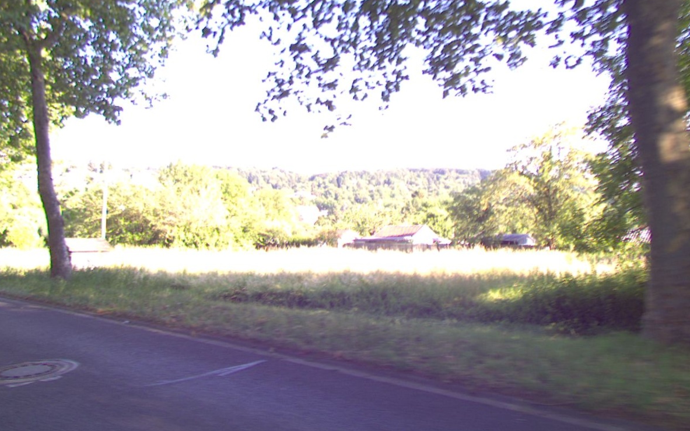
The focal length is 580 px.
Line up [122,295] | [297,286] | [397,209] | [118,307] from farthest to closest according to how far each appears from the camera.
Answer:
[397,209] > [297,286] > [122,295] > [118,307]

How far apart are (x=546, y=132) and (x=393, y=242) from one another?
57.3 ft

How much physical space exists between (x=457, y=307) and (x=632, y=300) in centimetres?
470

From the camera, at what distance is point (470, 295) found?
17.8 m

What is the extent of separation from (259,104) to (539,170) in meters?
40.7

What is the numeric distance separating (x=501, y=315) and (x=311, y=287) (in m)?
6.79

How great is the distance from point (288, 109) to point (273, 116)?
1.09 feet

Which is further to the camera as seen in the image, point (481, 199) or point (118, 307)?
point (481, 199)

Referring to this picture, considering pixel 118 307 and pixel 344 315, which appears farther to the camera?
pixel 344 315

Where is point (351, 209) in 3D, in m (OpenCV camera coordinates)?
(0.88, -0.77, 74.58)

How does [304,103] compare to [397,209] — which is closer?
[304,103]

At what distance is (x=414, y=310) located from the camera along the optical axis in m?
17.2

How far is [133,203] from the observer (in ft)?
190

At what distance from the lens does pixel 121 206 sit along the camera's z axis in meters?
57.6

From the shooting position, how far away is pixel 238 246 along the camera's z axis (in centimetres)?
6004

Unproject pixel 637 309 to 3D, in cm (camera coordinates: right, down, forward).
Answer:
(764, 238, 1511)

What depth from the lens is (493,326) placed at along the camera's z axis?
15015mm

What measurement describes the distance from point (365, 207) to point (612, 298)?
5906 centimetres

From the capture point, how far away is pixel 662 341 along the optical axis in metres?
14.2

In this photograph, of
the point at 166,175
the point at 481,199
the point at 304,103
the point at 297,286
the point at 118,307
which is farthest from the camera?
the point at 166,175

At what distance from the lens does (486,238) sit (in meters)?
49.6

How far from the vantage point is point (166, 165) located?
71317 millimetres

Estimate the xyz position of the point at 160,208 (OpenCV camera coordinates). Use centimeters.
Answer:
(-1775, -64, 5603)
